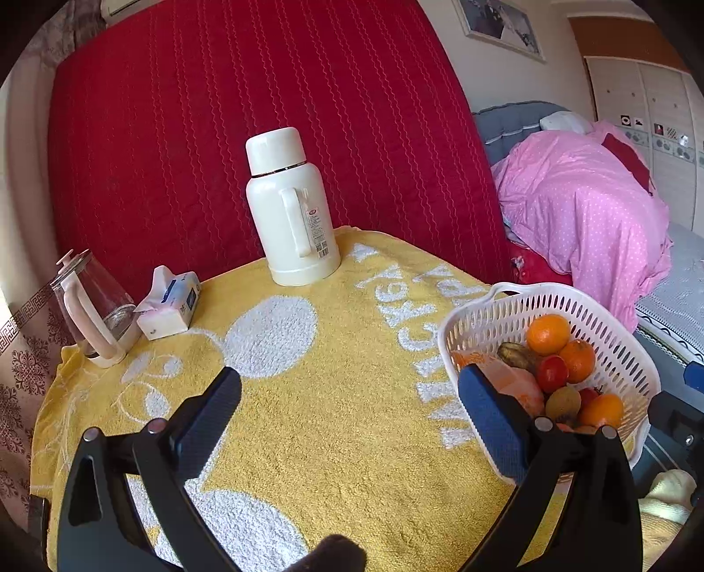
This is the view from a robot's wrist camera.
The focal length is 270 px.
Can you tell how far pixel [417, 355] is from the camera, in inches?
10.4 inches

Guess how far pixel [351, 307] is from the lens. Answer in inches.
13.9 inches

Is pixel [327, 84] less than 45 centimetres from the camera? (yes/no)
No

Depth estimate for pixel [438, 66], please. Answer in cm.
81.3 centimetres

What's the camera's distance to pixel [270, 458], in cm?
19.4 centimetres

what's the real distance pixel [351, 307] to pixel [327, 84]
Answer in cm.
83.8 centimetres

